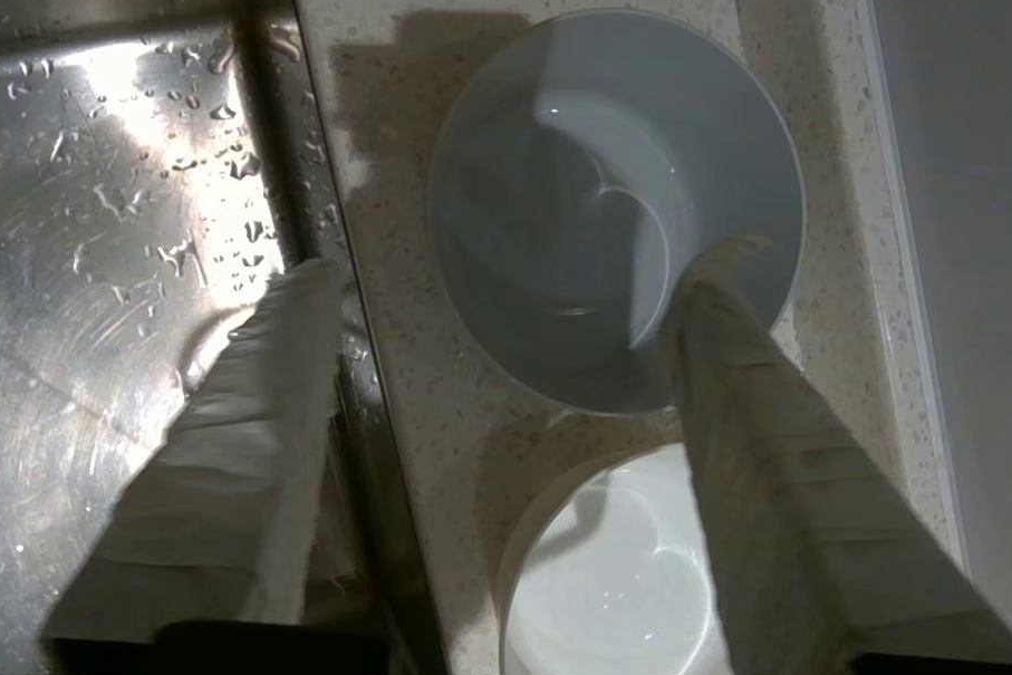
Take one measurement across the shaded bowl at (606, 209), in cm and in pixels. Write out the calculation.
Actual size: about 12.4 cm
Edges: (461, 319), (765, 91)
Size in pixels = sqrt((765 - 461)^2 + (319 - 91)^2) = 380 px
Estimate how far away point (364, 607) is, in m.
0.448
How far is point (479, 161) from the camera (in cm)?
26.3
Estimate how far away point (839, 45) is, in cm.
27.1
